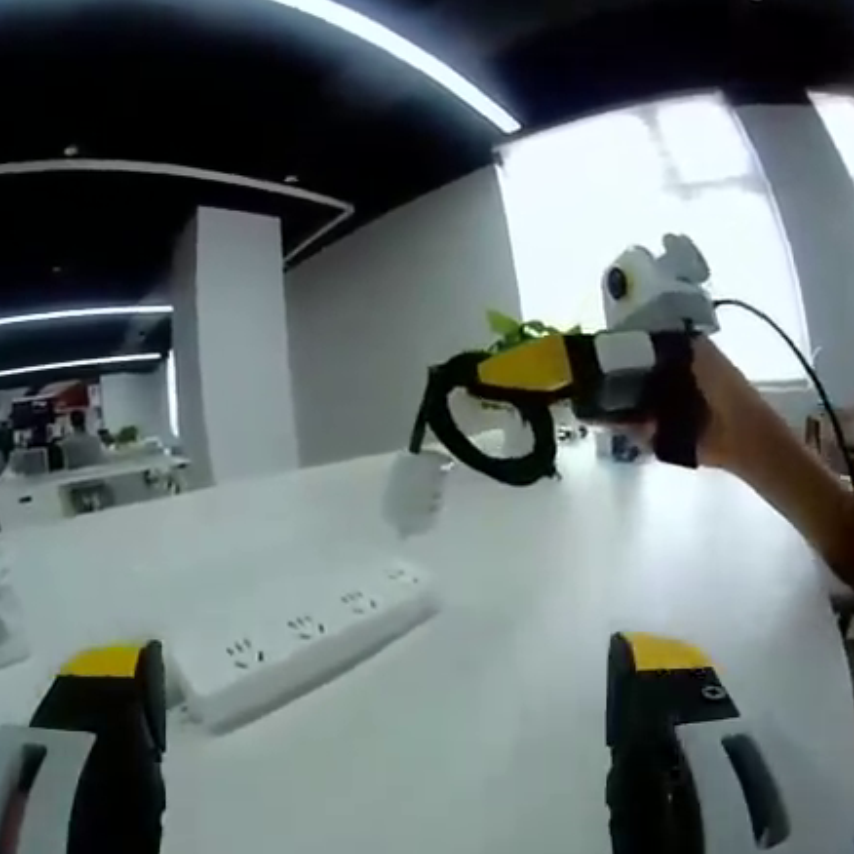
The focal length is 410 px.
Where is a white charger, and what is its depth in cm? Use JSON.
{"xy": [412, 492], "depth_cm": 25.5}
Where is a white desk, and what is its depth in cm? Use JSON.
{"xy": [513, 741], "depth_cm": 15.5}
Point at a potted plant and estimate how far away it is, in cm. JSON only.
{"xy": [513, 328], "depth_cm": 97.3}
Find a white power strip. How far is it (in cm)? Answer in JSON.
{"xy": [299, 636], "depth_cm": 23.3}
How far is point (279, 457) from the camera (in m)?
3.135
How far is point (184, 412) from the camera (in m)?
2.982
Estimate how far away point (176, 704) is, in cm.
19.4
